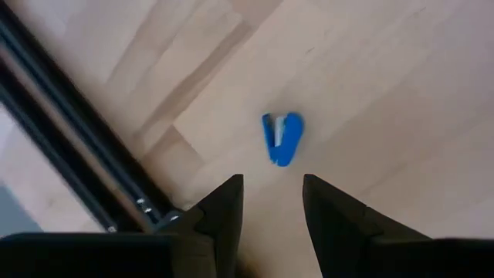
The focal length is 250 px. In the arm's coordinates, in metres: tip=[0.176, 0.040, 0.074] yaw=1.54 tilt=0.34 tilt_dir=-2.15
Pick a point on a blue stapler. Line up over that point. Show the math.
Blue stapler: pixel (282, 138)
Where the gripper would land: (292, 152)
Gap right in the image: about -0.007 m
Gap up in the image: about 0.010 m
Image right, in the arm's axes = (cos(yaw), sin(yaw)) = (cos(1.54), sin(1.54)) = (0.031, 1.000)
Image up, in the arm's axes = (-sin(yaw), cos(yaw)) = (-1.000, 0.031)
Move = gap right * image right + gap up * image up = -0.007 * (0.031, 1.000) + 0.010 * (-1.000, 0.031) = (-0.010, -0.007) m
Goal = tip + move = (0.176, 0.040) + (-0.010, -0.007) = (0.166, 0.033) m
Length of the move = sqrt((-0.010)^2 + (-0.007)^2) = 0.012 m
Lined up before the move (within 0.02 m)? 0.012 < 0.02, so yes
